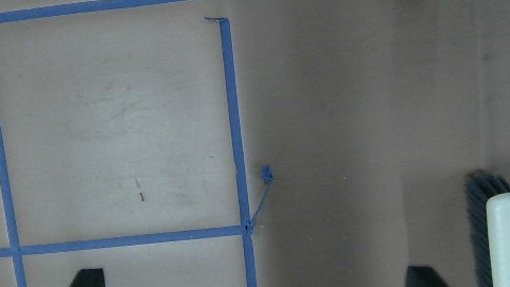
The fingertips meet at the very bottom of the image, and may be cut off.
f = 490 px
the brush handle located at [509, 210] distance along gripper axis (meters) = 0.265
left or right from the jaws to the brush handle located at [509, 210] = right
